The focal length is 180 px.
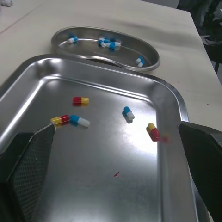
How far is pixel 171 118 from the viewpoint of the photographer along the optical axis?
21.7 centimetres

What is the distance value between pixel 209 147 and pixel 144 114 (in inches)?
6.28

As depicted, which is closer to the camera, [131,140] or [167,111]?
[131,140]

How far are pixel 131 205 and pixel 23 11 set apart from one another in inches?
17.41

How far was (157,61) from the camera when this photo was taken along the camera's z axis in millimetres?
294

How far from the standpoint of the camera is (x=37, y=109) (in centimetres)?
20.7

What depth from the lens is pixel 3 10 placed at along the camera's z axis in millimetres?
376

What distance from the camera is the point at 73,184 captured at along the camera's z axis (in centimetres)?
15.6

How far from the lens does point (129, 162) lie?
182mm

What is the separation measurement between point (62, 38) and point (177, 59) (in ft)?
0.719

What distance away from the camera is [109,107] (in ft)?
0.760

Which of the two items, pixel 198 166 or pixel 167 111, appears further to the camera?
pixel 167 111

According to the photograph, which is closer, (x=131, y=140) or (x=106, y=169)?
(x=106, y=169)

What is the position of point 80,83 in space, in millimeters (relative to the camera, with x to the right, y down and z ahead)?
(-43, -39, 254)

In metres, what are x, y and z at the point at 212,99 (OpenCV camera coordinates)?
(0.155, -0.017, 0.283)

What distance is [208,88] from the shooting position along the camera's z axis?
307 mm

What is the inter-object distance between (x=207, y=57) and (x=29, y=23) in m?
0.376

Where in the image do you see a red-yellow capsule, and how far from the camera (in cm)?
[81, 99], 22.6 cm
